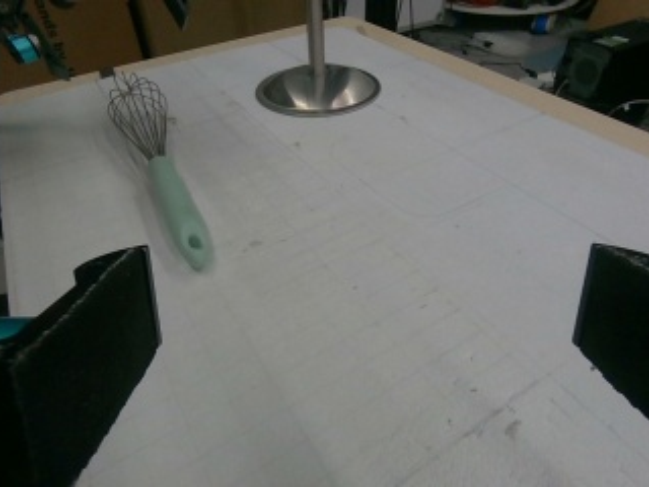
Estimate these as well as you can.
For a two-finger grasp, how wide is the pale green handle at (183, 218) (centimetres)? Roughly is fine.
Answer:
around 2 centimetres
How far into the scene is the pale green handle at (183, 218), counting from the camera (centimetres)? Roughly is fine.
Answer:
around 31 centimetres
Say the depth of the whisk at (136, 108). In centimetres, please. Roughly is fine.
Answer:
around 51 centimetres
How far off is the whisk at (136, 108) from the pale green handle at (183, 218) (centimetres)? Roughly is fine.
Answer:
around 26 centimetres
